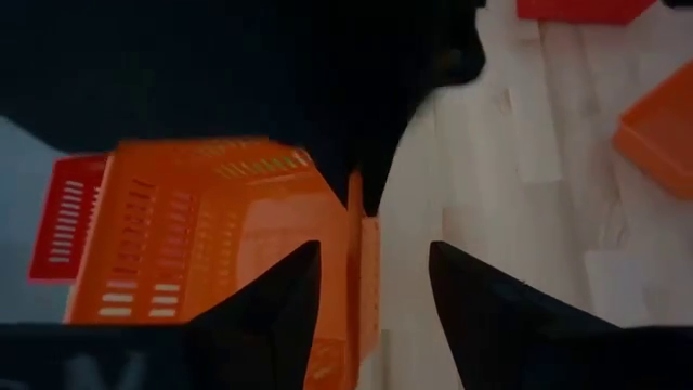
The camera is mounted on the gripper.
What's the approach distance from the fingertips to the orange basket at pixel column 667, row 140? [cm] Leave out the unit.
27.6
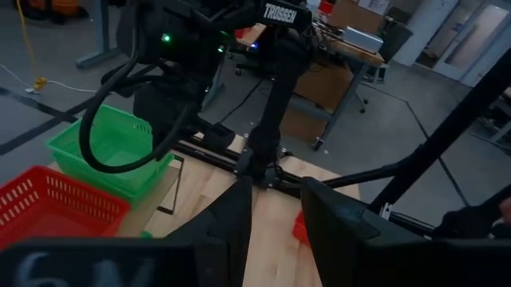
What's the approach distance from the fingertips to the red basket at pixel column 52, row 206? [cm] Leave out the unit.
23.7
